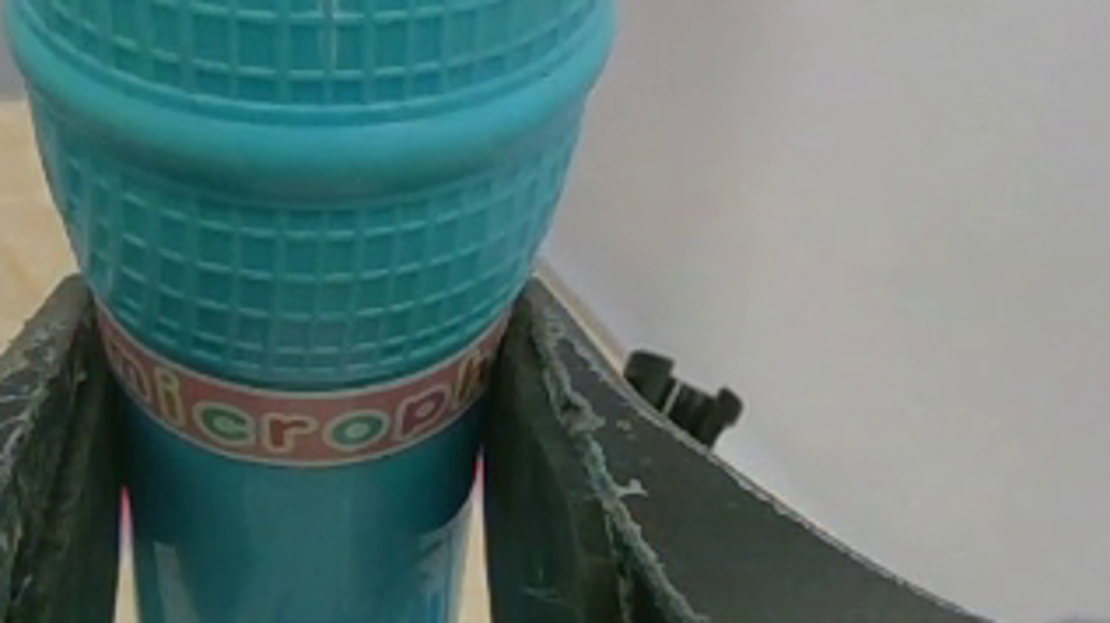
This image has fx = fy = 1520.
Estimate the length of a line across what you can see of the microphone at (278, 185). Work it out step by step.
True size ≈ 3.7 cm
Opposite edges: (51, 182), (559, 189)
Size in pixels = sqrt((559 - 51)^2 + (189 - 182)^2) = 508 px
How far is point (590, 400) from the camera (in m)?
0.109
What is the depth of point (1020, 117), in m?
0.728
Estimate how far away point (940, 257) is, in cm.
76.2
